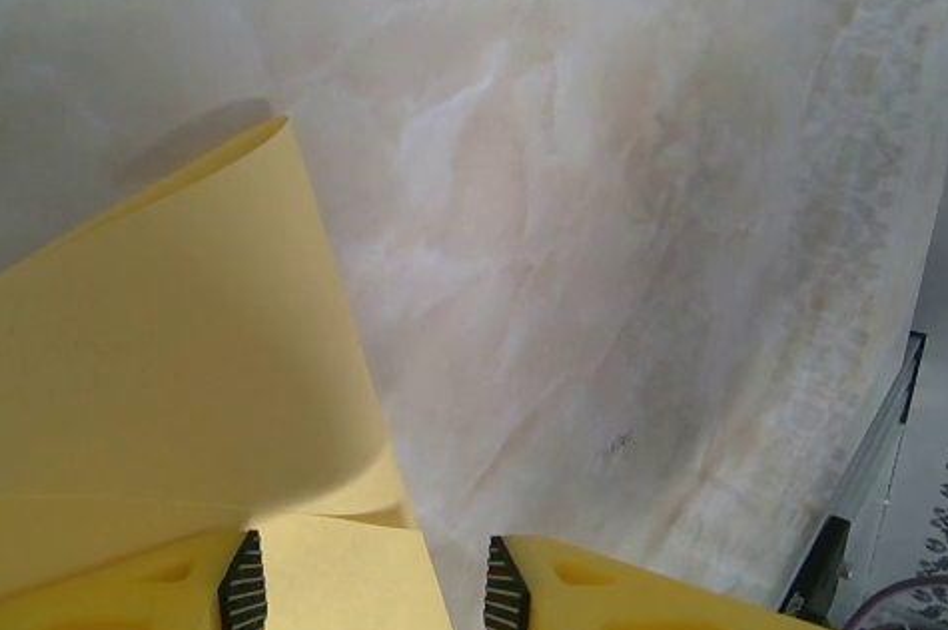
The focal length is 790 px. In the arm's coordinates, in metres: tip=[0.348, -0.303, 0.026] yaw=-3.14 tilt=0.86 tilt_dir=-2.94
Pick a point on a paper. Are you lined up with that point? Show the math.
Paper: pixel (148, 385)
Going straight down, the gripper lands at: (303, 529)
Error right in the picture: about -0.020 m
Error up in the picture: about 0.027 m
Picture right, in the arm's axes = (cos(yaw), sin(yaw)) = (cos(-3.14), sin(-3.14)) = (-1.000, -0.002)
Picture up, in the arm's axes = (-sin(yaw), cos(yaw)) = (0.002, -1.000)
Move = error right * picture right + error up * picture up = -0.020 * (-1.000, -0.002) + 0.027 * (0.002, -1.000) = (0.020, -0.027) m
Target = tip + move = (0.348, -0.303) + (0.020, -0.027) = (0.368, -0.330) m
Length of the move = sqrt(0.020^2 + (-0.027)^2) = 0.034 m
Lined up (within 0.02 m)? 0.034 >= 0.02, so no
